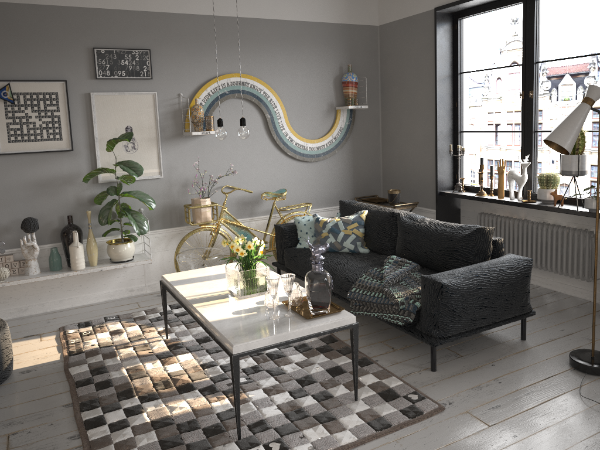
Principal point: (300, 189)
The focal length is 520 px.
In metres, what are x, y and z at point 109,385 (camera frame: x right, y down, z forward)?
(-1.16, 1.19, 3.14)

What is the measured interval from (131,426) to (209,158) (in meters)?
2.89

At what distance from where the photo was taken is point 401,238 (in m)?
4.14

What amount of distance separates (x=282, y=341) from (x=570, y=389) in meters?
1.69

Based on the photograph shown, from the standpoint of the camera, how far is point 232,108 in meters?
5.21

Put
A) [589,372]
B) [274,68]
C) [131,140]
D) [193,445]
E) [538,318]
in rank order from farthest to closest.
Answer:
[274,68] > [131,140] > [538,318] > [589,372] > [193,445]

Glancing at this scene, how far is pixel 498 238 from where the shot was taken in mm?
3702

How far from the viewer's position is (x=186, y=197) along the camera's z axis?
16.6ft

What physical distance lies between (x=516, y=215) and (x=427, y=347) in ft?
6.40

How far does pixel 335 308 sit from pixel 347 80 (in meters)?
3.31

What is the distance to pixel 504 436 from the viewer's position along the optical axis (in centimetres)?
253

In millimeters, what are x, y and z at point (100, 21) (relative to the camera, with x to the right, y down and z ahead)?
(-1755, -1479, 4560)

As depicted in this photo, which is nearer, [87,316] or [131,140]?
[87,316]

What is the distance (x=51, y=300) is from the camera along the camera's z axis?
458 cm

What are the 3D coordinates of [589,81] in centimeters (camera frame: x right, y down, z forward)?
(1983, -738, 3548)

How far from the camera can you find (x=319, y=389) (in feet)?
9.90

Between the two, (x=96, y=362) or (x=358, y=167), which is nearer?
(x=96, y=362)

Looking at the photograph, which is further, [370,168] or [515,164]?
[515,164]

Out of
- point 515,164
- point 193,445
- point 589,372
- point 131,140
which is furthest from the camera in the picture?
point 515,164

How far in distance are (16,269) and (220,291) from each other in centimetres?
213

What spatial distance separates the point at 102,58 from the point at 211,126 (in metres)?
1.11

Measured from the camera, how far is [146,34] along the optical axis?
4757mm

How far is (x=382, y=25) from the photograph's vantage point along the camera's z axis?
5887mm
